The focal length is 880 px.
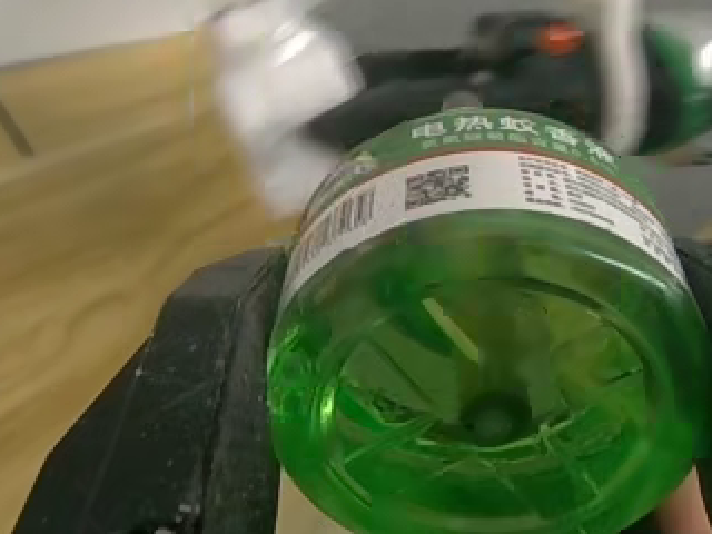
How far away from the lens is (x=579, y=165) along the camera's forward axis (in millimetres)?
87

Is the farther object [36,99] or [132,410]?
[36,99]

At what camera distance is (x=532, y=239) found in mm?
75

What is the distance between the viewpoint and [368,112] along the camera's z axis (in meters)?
0.28

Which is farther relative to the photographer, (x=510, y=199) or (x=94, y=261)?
(x=94, y=261)

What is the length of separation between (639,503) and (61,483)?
53mm

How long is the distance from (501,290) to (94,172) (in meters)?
0.40

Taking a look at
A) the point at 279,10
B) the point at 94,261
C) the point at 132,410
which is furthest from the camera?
the point at 94,261

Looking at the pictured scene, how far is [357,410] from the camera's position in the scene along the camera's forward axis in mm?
88

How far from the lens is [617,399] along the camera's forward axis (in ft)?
0.28

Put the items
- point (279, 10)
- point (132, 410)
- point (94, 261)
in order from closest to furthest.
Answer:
point (132, 410), point (279, 10), point (94, 261)

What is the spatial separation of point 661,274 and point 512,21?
0.24 m

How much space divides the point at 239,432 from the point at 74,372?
12.17 inches

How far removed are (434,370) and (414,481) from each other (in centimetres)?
1.4

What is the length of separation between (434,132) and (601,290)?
0.03 meters

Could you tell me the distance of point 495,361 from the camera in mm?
84

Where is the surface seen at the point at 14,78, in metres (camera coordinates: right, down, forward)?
(-0.172, -0.095, 0.450)

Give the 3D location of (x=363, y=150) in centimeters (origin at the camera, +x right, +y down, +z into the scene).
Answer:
(0.1, -1.3, 9.8)

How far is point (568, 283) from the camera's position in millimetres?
77

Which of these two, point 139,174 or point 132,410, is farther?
point 139,174

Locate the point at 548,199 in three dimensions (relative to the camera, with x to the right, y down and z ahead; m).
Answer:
(0.017, -0.006, 0.079)

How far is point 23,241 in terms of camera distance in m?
0.39

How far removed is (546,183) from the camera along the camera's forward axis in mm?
81
